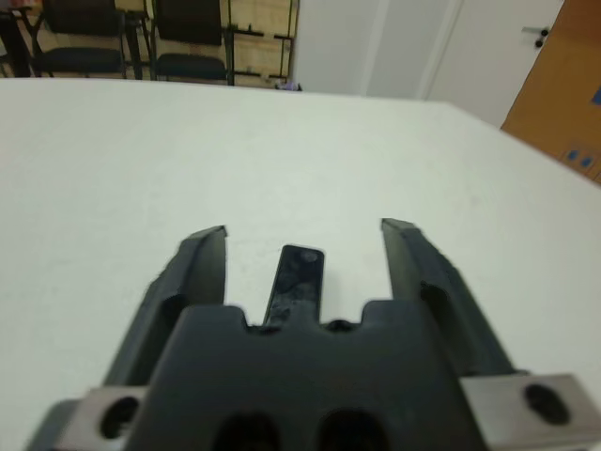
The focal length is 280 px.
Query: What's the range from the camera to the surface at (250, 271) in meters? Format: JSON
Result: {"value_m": 0.18}
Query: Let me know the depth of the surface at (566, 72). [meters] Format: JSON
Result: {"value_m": 1.36}
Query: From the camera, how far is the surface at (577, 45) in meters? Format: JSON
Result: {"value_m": 1.30}
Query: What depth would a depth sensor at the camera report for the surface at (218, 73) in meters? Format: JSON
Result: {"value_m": 1.79}
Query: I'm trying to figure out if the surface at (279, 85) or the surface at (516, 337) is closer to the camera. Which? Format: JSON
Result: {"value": "surface at (516, 337)"}
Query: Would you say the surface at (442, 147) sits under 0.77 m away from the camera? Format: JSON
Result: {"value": true}
